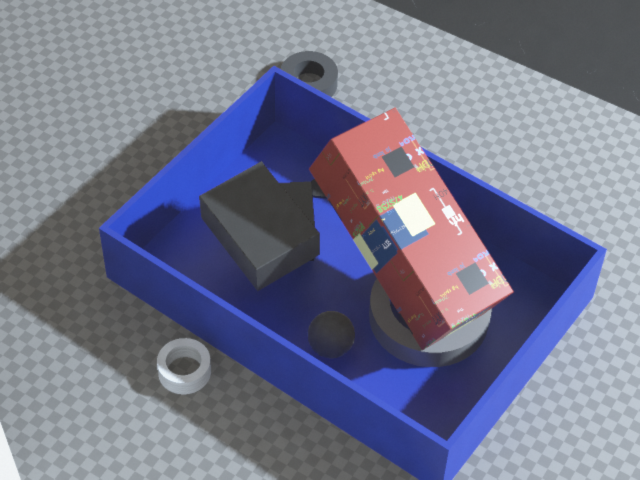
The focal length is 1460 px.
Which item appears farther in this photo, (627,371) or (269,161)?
(269,161)

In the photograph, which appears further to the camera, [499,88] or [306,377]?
[499,88]

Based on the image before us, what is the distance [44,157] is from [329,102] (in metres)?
0.295

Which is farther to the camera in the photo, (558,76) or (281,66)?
(558,76)

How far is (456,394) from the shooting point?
1.305m

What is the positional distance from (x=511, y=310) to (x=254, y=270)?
0.252m

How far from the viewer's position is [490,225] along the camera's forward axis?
54.85 inches

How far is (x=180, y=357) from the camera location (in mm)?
1326

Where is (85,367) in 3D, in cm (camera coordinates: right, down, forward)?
(-21.2, 11.5, 131.8)

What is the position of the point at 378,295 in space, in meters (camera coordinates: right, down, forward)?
(0.054, 0.051, 1.341)

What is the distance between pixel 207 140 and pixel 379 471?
0.364 metres

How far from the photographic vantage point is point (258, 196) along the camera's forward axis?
51.95 inches

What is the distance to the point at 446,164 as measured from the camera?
1.377 metres

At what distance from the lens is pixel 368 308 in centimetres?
136.1

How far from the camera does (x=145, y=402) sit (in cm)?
129.7

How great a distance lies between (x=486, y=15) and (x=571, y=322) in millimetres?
1635

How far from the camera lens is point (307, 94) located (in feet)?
4.720

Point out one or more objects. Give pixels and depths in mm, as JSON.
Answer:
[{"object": "box", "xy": [259, 225], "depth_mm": 1303}]
